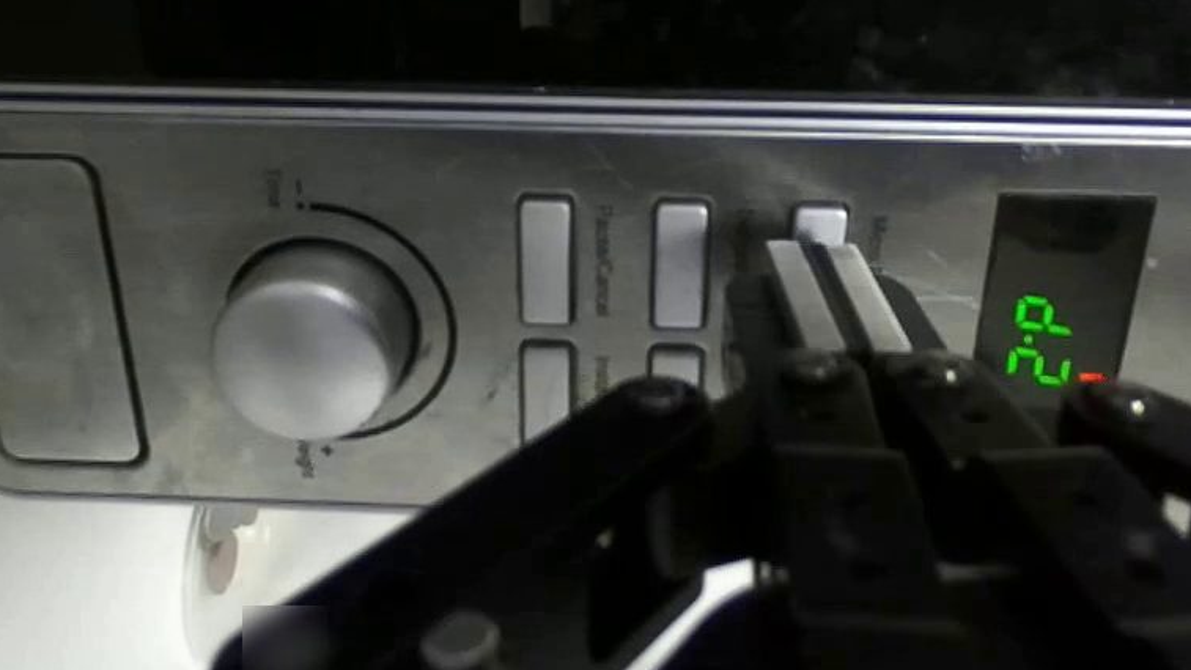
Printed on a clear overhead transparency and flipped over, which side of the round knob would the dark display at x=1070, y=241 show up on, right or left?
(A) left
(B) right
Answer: (A)
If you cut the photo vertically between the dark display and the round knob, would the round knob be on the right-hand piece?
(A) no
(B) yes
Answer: (A)
